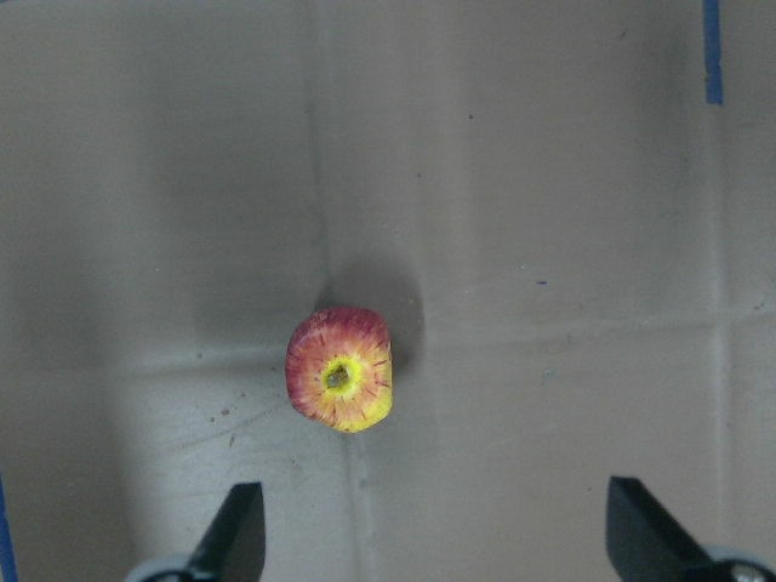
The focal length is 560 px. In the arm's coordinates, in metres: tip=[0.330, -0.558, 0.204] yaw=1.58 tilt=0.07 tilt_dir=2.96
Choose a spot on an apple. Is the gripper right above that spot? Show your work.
Apple: pixel (337, 354)
Going straight down, the gripper lands at: (408, 372)
Offset right in the image ≈ -0.039 m
Offset up in the image ≈ 0.021 m
Image right, in the arm's axes = (cos(yaw), sin(yaw)) = (cos(1.58), sin(1.58)) = (-0.009, 1.000)
Image up, in the arm's axes = (-sin(yaw), cos(yaw)) = (-1.000, -0.009)
Move = offset right × image right + offset up × image up = -0.039 × (-0.009, 1.000) + 0.021 × (-1.000, -0.009) = (-0.021, -0.039) m
New position = tip + move = (0.330, -0.558) + (-0.021, -0.039) = (0.309, -0.597) m
Length of the move = √((-0.021)² + (-0.039)²) = 0.044 m
Lined up (within 0.02 m)? 0.044 ≥ 0.02, so no
